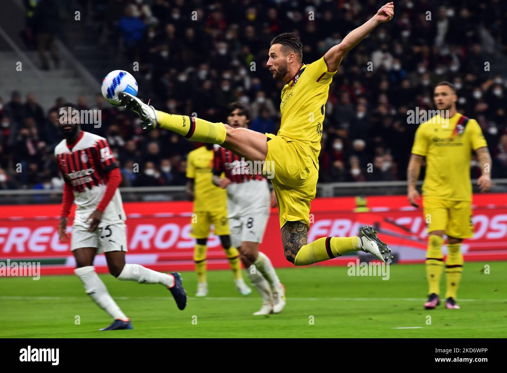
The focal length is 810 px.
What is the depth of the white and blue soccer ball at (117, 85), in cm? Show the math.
Edge pixels: (100, 88), (138, 87)
True size ≈ 30.0 cm
Size in the image = sqrt((138 - 100)^2 + (88 - 87)^2) = 38 px
Distance = focal length * true size / size in the image = 810 * 30.0 / 38 = 639.5 cm
